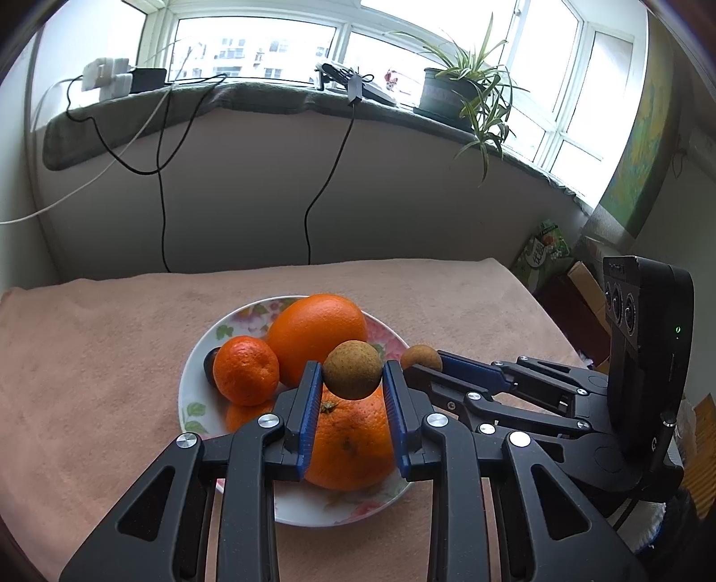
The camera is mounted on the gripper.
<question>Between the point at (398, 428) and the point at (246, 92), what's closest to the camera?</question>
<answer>Pretty sure it's the point at (398, 428).</answer>
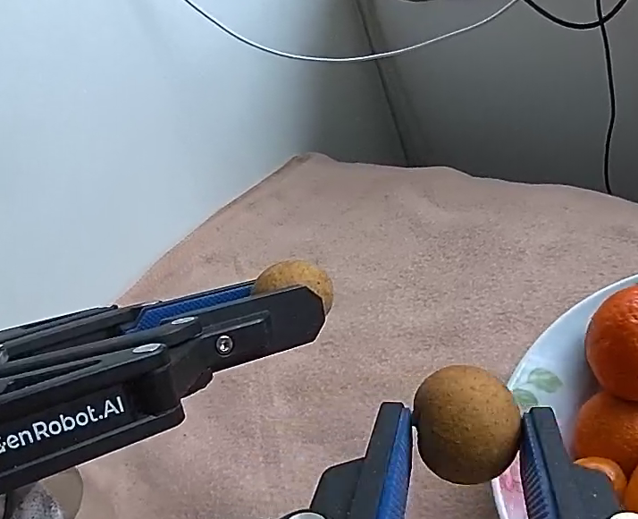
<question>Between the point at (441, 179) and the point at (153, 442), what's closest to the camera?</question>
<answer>Pretty sure it's the point at (153, 442).</answer>
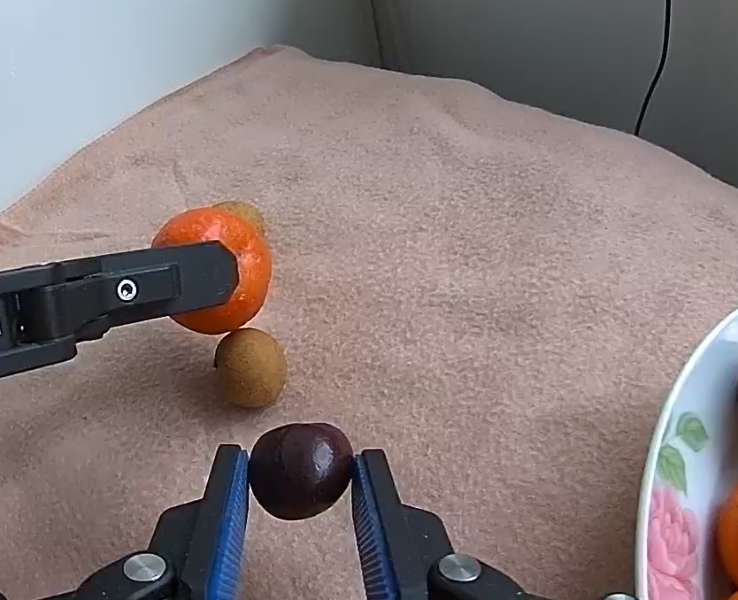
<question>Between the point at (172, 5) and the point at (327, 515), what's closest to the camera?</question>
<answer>Pretty sure it's the point at (327, 515).</answer>
